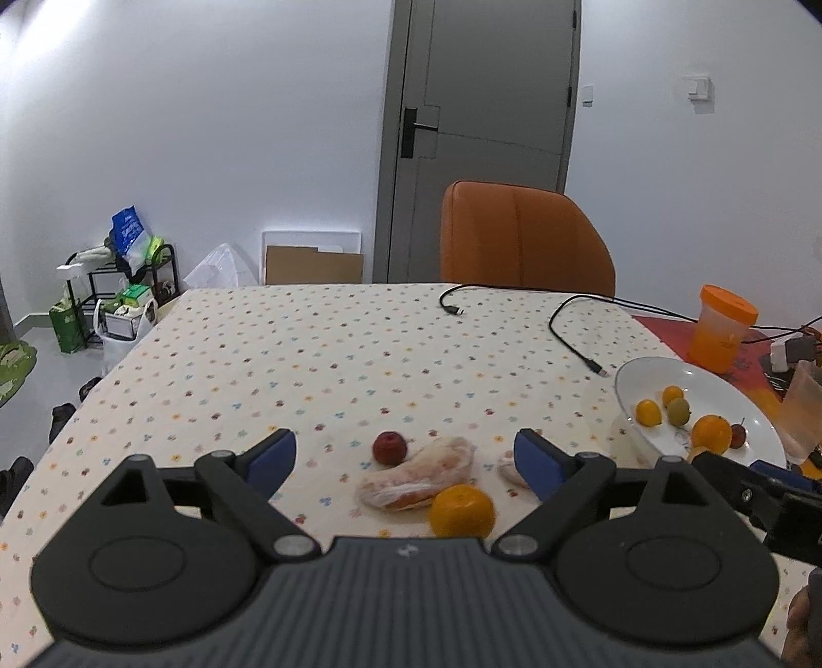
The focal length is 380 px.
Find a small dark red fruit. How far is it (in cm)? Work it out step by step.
Pixel: (389, 448)
Edges: (372, 448), (407, 448)
Span in the image = 407 - 372 = 35 px
Real span: about 2.4 cm
Distance from the camera = focal length * real span / span in the image = 380 * 2.4 / 35 = 26.1 cm
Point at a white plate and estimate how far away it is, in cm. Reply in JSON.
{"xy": [643, 376], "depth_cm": 33.8}
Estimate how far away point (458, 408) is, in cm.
32.2
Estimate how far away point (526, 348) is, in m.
0.428
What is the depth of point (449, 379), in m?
0.359
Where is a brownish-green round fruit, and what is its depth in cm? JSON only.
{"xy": [677, 409], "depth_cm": 29.7}
